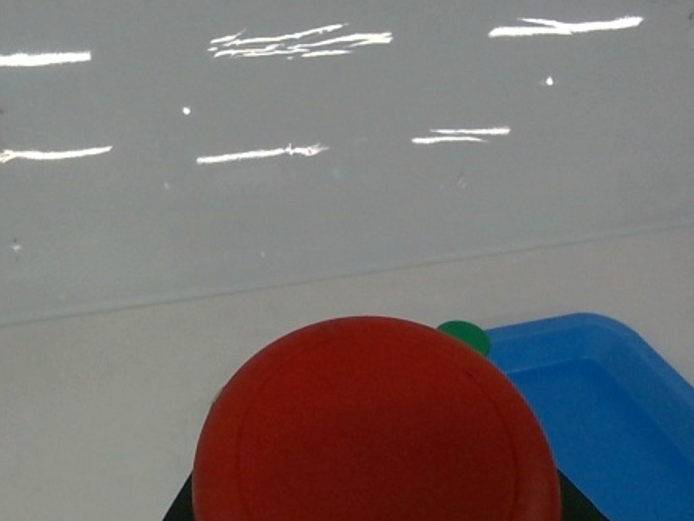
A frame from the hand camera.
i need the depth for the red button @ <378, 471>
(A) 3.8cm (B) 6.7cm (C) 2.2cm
(B) 6.7cm
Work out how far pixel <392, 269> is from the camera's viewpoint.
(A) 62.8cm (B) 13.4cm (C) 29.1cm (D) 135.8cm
(A) 62.8cm
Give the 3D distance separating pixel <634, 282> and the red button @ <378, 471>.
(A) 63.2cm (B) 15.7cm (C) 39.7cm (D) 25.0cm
(A) 63.2cm
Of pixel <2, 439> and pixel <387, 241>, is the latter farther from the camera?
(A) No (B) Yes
(B) Yes
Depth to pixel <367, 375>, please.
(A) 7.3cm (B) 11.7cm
(A) 7.3cm
